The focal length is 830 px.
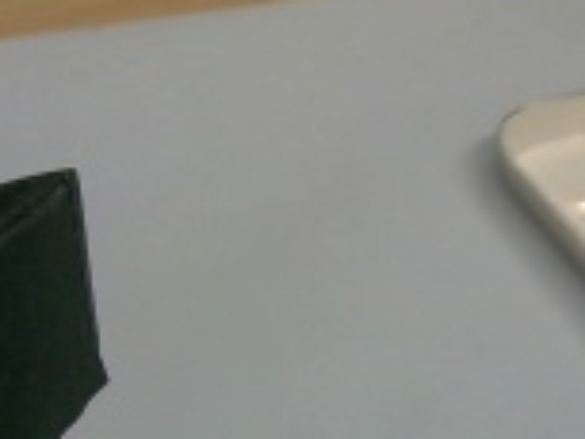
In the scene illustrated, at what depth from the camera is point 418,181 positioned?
12.55 inches

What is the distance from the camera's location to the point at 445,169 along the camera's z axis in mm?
324

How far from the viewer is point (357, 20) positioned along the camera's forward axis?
1.346 feet

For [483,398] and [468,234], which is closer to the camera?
[483,398]

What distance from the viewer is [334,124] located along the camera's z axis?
1.137ft

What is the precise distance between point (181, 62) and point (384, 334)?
17.6 cm

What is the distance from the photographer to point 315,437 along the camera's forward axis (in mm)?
237

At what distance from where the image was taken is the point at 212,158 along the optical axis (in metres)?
0.329

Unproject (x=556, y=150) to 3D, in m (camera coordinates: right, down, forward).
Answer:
(0.109, -0.028, 0.329)

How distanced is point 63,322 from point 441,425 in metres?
0.174

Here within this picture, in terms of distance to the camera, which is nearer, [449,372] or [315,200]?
[449,372]

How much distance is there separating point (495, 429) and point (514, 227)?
0.289 ft

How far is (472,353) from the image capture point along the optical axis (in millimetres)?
257

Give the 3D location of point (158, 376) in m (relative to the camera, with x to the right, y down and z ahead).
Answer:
(-0.038, 0.046, 0.253)

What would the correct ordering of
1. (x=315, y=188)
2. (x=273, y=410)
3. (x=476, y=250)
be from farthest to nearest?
(x=315, y=188) > (x=476, y=250) > (x=273, y=410)

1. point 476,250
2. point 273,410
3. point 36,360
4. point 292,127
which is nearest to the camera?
point 36,360

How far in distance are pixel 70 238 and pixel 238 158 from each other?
24.5 cm

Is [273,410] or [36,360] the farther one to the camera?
[273,410]

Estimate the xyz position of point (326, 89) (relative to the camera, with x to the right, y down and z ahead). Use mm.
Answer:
(16, -57, 364)

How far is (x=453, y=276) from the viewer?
28.1 centimetres

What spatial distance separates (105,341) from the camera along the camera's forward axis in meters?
0.264

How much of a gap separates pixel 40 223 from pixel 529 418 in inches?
7.61

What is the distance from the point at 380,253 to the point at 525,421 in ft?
0.260
